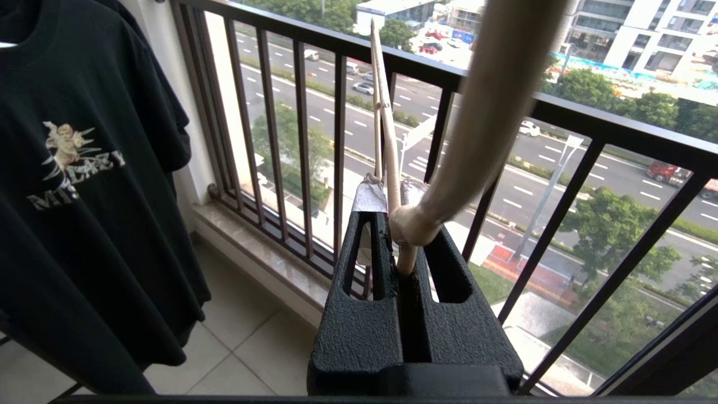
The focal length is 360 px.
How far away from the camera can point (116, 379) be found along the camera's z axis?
65.6 cm

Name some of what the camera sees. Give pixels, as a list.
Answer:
- black printed T-shirt (84, 169)
- hanger (387, 123)

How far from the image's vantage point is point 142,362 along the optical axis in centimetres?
76.4

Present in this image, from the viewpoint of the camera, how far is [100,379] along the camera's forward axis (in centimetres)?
62.7

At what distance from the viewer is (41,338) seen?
0.52m
